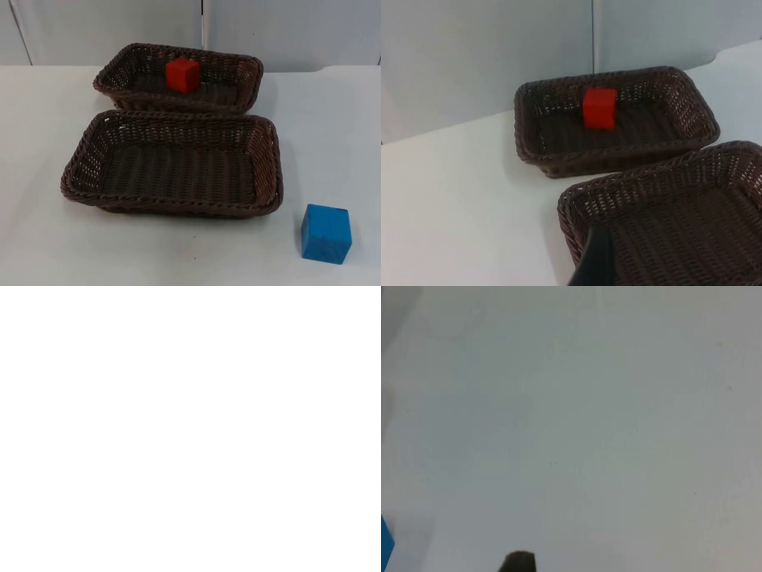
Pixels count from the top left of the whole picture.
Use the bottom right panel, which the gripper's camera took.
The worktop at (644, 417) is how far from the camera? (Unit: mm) 529
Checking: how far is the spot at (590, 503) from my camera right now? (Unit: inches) 18
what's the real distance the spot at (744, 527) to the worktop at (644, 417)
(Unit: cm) 15
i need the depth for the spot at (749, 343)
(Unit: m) 0.61
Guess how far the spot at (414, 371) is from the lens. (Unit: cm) 57
